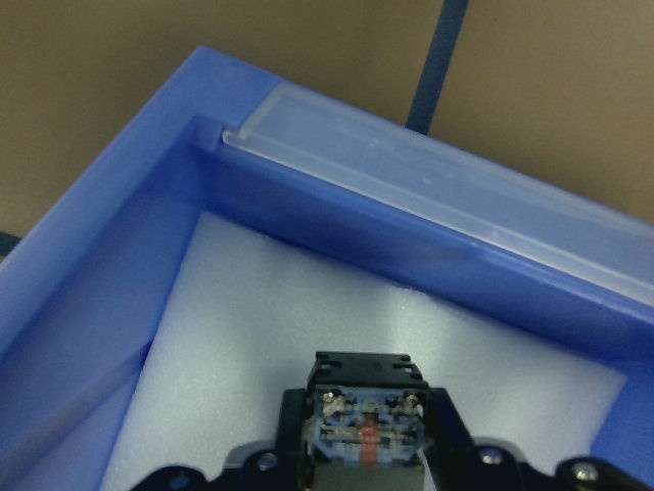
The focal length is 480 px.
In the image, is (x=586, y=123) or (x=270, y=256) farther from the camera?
(x=586, y=123)

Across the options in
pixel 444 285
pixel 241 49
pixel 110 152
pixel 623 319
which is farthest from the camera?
pixel 241 49

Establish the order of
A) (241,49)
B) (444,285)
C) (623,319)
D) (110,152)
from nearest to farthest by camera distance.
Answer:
(110,152)
(623,319)
(444,285)
(241,49)

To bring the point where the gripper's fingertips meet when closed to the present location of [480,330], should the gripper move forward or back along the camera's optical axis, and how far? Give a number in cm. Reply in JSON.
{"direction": "forward", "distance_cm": 1.9}

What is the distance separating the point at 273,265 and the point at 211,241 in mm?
24

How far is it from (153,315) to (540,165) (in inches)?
6.58

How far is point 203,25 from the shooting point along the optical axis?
0.638 feet

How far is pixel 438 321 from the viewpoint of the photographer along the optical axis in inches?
7.01

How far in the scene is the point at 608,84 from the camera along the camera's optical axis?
0.202 meters

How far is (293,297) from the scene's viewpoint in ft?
0.576

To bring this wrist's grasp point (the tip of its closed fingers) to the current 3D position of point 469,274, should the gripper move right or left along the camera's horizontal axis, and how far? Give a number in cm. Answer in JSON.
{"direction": "right", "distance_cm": 3.3}

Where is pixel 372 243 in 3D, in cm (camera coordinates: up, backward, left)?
(0.1, -15.5, -1.4)

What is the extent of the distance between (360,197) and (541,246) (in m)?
0.055

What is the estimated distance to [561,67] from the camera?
0.658 ft

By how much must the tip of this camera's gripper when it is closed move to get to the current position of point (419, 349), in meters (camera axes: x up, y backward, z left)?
(0.019, -0.019, -0.022)

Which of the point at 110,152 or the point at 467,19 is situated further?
the point at 467,19

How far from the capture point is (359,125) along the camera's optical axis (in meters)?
0.149

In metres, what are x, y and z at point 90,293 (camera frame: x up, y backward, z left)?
(-0.011, -0.108, 0.054)

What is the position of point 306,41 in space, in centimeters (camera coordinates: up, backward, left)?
(8.4, -19.6, 1.0)

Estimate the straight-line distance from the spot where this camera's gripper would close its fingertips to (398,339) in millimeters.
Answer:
32

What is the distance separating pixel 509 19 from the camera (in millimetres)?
199

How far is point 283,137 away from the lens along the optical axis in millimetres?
137

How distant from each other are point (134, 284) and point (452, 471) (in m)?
0.097

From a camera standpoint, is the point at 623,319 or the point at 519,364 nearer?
the point at 623,319

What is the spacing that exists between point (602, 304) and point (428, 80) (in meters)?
0.112

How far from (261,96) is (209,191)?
0.035m

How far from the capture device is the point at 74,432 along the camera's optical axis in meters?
0.132
